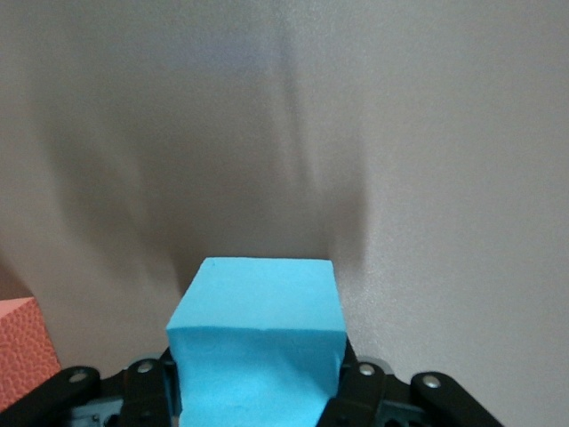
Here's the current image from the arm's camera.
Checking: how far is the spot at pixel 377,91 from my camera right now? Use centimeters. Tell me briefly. The depth of the spot at pixel 377,91 is 14.9 cm.
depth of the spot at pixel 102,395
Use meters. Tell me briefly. The spot at pixel 102,395 is at a depth of 0.107 m.
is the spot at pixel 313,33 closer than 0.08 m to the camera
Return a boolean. False
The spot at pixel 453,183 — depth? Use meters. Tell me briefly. Relative to the camera, the spot at pixel 453,183 sits at a depth of 0.158 m.
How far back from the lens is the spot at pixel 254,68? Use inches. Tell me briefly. Looking through the camera, the spot at pixel 254,68 is about 5.8 in away.
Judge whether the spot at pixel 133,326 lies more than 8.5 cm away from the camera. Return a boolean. True
